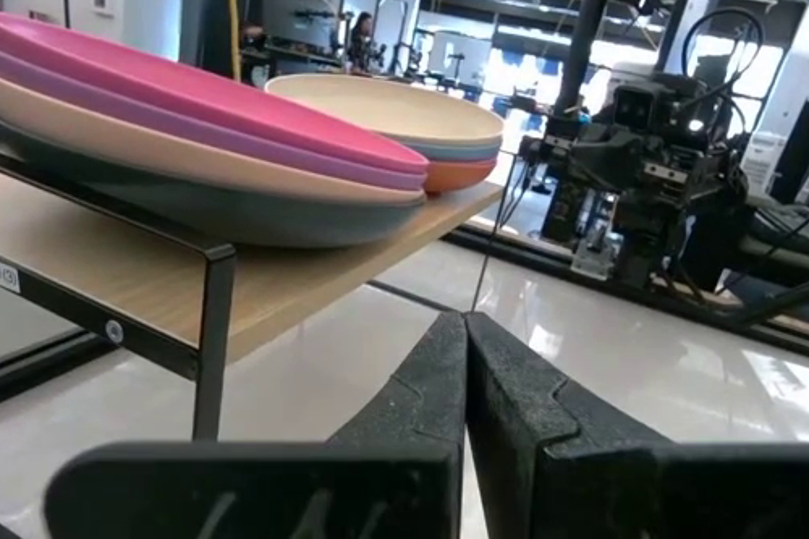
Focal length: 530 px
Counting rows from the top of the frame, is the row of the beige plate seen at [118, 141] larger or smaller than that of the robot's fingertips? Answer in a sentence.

The row number is smaller for the beige plate seen at [118, 141].

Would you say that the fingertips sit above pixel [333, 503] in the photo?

Yes.

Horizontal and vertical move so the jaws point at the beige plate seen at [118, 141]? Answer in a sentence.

The move is 0.106 m to the left and 0.032 m up.

